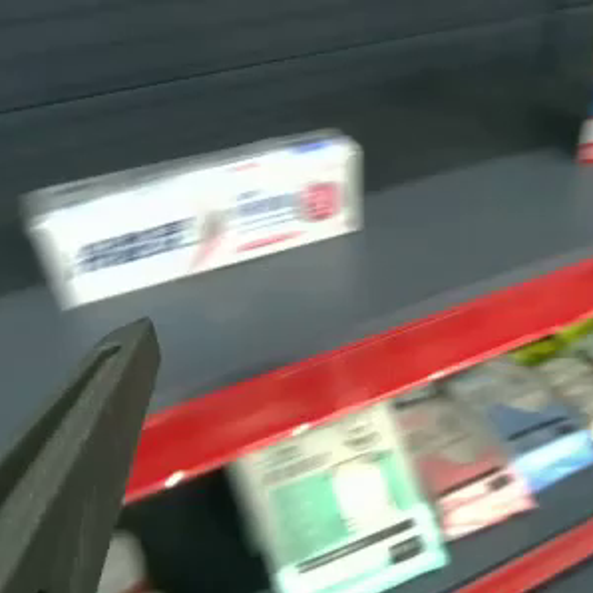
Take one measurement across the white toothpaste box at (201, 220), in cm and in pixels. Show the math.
Actual size ~ 7.0 cm
Endpoints: (186, 160), (213, 268)
Size in the image = sqrt((213 - 186)**2 + (268 - 160)**2) = 111 px
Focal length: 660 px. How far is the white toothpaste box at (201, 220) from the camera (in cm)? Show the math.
Distance from the camera = focal length * actual size / size in the image = 660 * 7.0 / 111 = 41.6 cm
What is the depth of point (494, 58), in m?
0.677
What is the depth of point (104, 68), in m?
0.528
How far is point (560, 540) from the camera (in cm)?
76.3
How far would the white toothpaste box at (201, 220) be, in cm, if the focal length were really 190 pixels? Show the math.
Distance from the camera = focal length * actual size / size in the image = 190 * 7.0 / 111 = 12.0 cm
